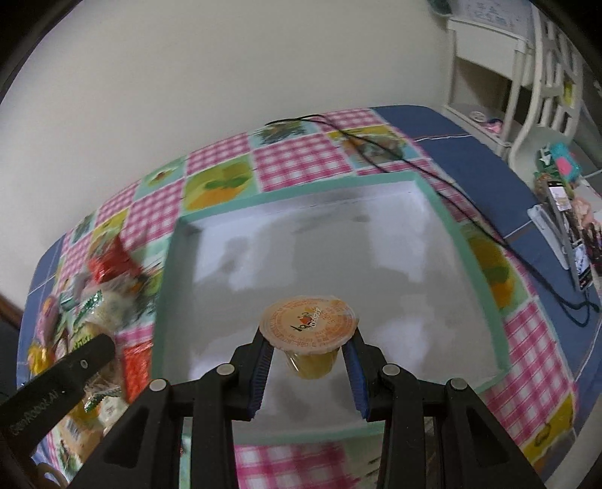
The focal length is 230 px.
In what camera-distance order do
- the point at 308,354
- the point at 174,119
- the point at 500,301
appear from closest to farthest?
1. the point at 308,354
2. the point at 500,301
3. the point at 174,119

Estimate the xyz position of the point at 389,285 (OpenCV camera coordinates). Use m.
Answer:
(0.075, 0.018, 0.198)

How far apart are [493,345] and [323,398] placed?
0.15 metres

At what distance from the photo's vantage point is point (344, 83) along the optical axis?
36.7cm

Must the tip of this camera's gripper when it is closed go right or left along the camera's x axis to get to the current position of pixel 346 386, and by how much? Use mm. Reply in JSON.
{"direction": "right", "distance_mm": 31}

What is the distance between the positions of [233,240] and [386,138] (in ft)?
0.94

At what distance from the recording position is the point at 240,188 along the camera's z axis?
0.29 m

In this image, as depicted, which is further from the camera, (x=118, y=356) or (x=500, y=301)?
(x=118, y=356)

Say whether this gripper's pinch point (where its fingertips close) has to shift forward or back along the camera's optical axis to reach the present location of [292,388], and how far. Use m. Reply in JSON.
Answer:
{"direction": "forward", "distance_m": 0.034}

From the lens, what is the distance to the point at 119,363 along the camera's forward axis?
0.18 metres

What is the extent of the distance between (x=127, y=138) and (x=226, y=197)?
0.994 ft

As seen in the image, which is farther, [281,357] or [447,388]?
[281,357]

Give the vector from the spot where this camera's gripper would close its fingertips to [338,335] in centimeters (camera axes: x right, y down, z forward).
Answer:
(1.4, -0.5, -2.9)

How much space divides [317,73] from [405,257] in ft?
1.31

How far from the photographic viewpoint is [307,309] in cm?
11.7

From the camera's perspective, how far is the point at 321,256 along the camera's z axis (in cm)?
22.3

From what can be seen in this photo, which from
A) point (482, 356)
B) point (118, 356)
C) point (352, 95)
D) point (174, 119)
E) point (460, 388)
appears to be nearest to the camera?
point (460, 388)

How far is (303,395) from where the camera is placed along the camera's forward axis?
16.0 cm

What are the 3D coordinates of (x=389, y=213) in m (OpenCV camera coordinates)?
(0.093, -0.057, 0.241)

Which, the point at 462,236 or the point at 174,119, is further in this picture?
the point at 174,119

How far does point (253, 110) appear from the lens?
1.214 ft

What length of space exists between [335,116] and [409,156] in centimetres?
17.9

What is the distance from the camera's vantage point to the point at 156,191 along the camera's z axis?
33.5 cm

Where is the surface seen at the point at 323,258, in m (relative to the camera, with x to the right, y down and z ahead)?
(0.017, -0.007, 0.222)

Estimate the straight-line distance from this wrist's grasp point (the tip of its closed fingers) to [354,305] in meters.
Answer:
0.08

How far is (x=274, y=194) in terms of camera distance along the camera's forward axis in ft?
0.81

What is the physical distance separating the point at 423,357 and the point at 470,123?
555mm
